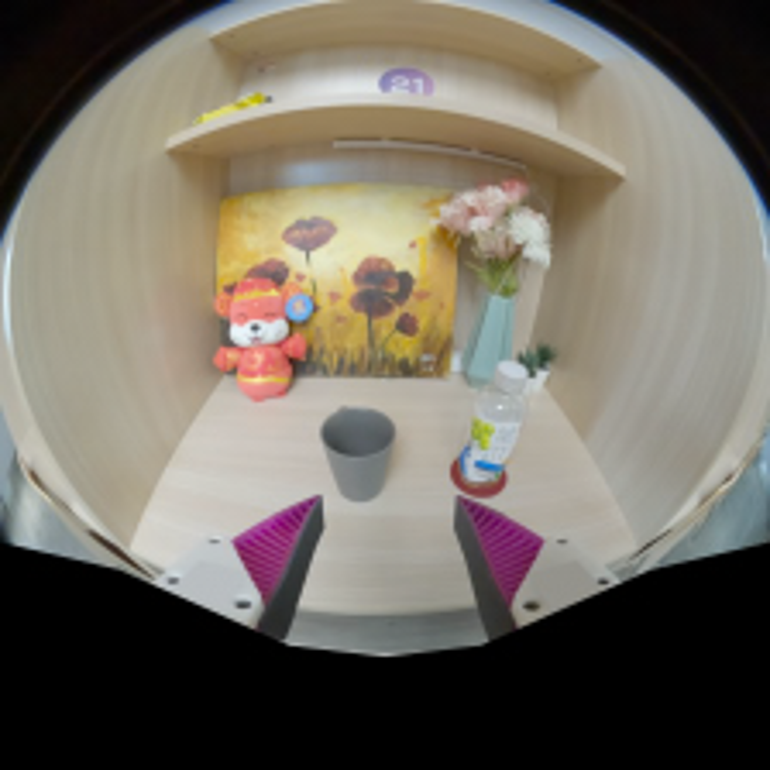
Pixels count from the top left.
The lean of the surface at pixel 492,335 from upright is 5 deg.
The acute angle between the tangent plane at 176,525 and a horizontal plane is 0 deg.
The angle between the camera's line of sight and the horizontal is 33 deg.
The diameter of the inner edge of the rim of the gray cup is 0.083 m.
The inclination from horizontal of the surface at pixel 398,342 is 79 deg.
